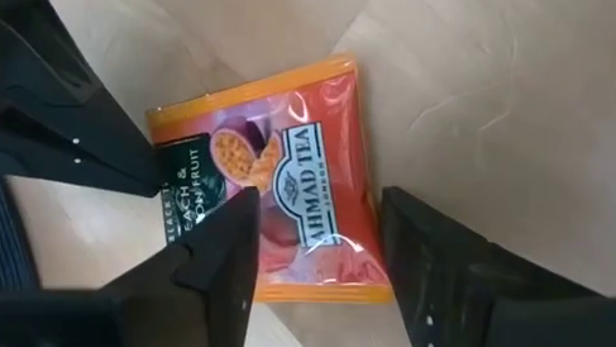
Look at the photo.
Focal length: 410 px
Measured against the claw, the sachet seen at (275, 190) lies left.
